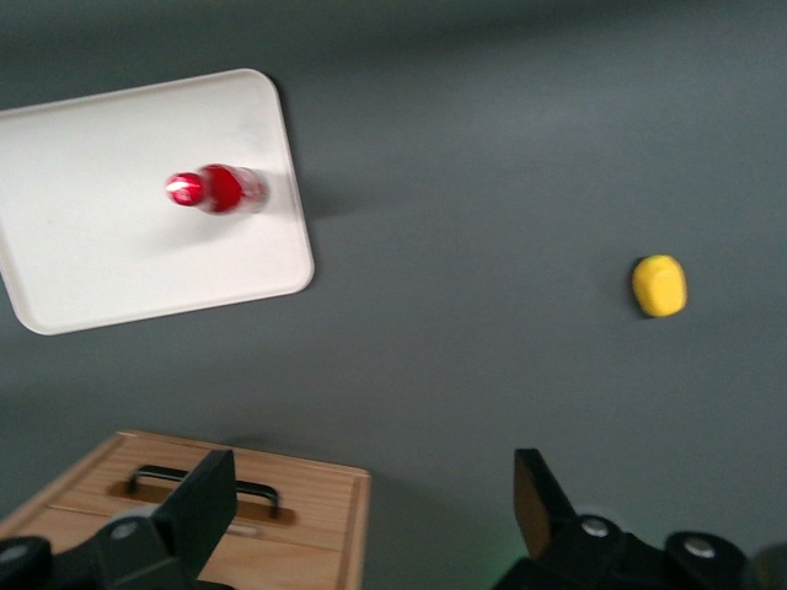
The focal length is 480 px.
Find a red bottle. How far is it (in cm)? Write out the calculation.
Pixel: (219, 187)
Opposite edges: (217, 165), (217, 213)
Size in the image = 213 − 165 = 48 px
Real size ≈ 4.4 cm
Depth = focal length × real size ÷ size in the image = 480 × 4.4 ÷ 48 = 44.0 cm
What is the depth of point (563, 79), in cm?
55.6
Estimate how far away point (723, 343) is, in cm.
63.0
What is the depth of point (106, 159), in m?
0.56
